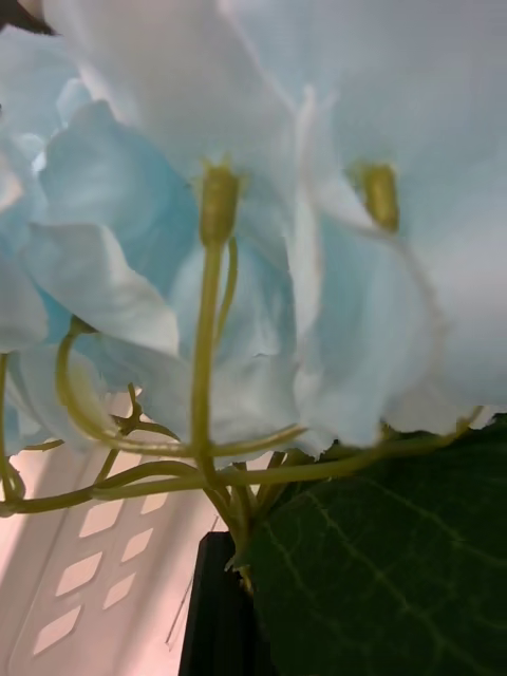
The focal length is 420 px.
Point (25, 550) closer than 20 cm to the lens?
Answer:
yes
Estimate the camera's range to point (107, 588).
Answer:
19.4 cm
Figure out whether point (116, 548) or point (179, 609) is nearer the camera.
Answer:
point (116, 548)
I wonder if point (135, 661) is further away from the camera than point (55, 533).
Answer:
yes
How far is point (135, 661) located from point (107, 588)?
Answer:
6.5 cm
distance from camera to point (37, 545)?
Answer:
14.4 cm
